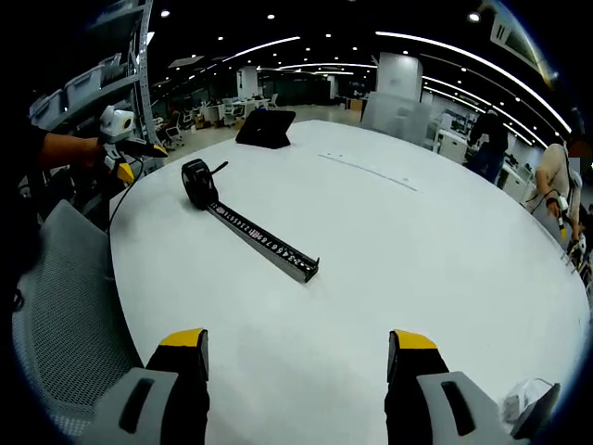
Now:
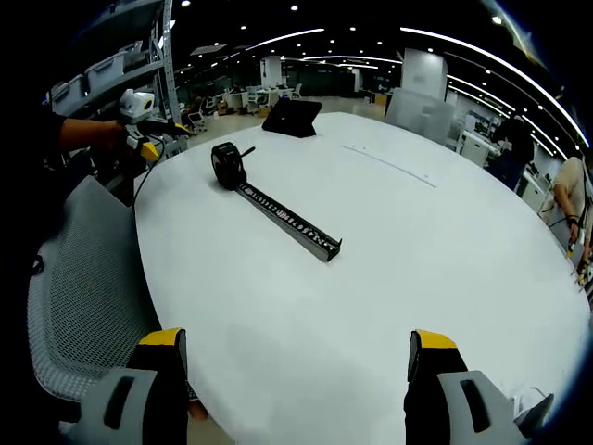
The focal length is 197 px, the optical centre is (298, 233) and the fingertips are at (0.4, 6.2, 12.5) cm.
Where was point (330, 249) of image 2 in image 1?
[307, 270]
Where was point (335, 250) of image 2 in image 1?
[313, 270]
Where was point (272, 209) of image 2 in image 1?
[245, 229]
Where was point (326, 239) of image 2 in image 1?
[303, 259]
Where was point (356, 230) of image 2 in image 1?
[334, 245]
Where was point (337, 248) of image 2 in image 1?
[315, 268]
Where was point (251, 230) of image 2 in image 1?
[224, 252]
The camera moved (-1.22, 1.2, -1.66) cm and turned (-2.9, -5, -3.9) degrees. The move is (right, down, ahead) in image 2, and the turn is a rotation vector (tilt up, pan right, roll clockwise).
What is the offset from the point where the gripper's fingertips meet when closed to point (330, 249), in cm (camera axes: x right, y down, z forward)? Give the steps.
Same point in image 1: (307, 270)
Lens distortion: small
Without the rotation = (307, 270) rotated by (2.9, 5, 3.9) degrees = (322, 261)
Disparity in y = 261 - 249 = 12 px
Pixels from centre = 261 - 233 = 28 px
Depth = (focal length × move down - pixels from centre × move ahead) / disparity = (197 × 1.2 - 28 × (-1.66)) / 12 = (236.4 - (-46.48)) / 12 = 282.88 / 12 = 23.6 cm
Right of the camera = (x - centre x) × depth / focal length = (330 - 298) × 23.6 / 197 = 3.8 cm
Down from the camera = (y - centre y) × depth / focal length = (249 - 233) × 23.6 / 197 = 1.9 cm
From the fingertips = (right, down, depth) - fingertips = (3.8, 1.9, 23.6) - (0.4, 6.2, 12.5) = (3.4, -4.3, 11.1) cm
Would closing now pinch that exact spot? no
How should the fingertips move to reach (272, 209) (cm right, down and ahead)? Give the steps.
Same point in image 1: (245, 229)
Lens distortion: small
Without the rotation = (245, 229) rotated by (2.9, 5, 3.9) degrees = (264, 216)
Disparity in x = 264 - 272 = -8 px, too small to triangulate
Depth ≈ 30.8 cm
Right of the camera = (x - centre x) × depth / focal length = (272 - 298) × 30.8 / 197 = -4.1 cm
Down from the camera = (y - centre y) × depth / focal length = (209 - 233) × 30.8 / 197 = -3.8 cm
From the fingertips = (right, down, depth) - fingertips = (-4.1, -3.8, 30.8) - (0.4, 6.2, 12.5) = (-4.5, -10.0, 18.3) cm
Would closing now pinch that exact spot? no
